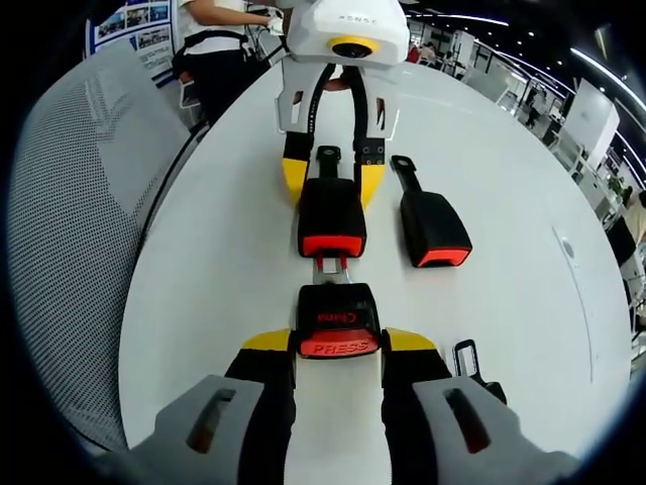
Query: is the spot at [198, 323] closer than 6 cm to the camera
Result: No
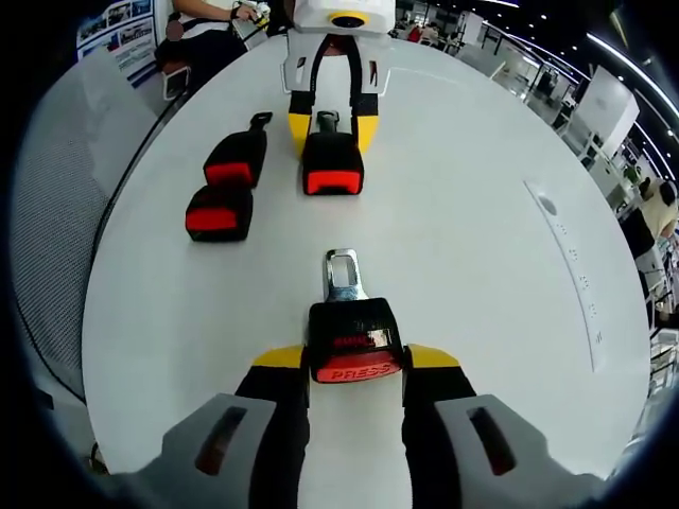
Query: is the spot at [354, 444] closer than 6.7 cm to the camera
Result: No
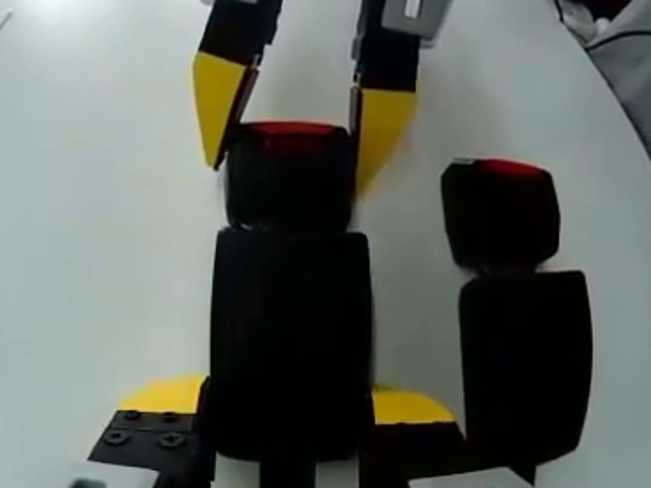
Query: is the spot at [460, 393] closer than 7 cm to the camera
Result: No
